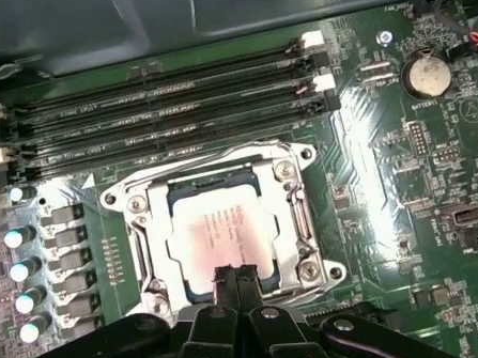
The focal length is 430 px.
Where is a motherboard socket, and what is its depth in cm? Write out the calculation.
Position in the image: (150, 202)
Edge pixels: (132, 258), (312, 213)
Size in pixels = sqrt((312 - 132)**2 + (258 - 213)**2) = 186 px
True size ~ 8.4 cm
Depth = focal length * true size / size in pixels = 430 * 8.4 / 186 = 19.4 cm
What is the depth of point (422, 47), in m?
0.207
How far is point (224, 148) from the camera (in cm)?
20.0
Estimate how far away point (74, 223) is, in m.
0.197
